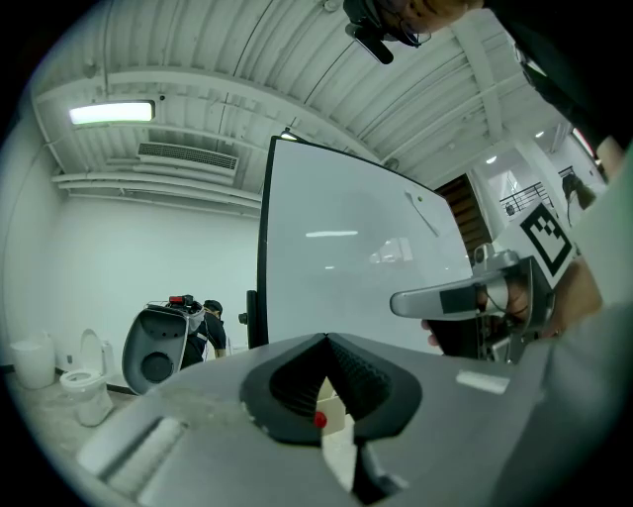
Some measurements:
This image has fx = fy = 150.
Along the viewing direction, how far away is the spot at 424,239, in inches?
22.3 in.
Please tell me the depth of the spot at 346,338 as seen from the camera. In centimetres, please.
9.4 cm.
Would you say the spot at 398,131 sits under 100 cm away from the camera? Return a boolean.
False
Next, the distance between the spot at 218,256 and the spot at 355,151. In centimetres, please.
199.2 cm.
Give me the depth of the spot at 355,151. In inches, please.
56.9 in.
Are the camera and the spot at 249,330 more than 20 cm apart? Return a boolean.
True
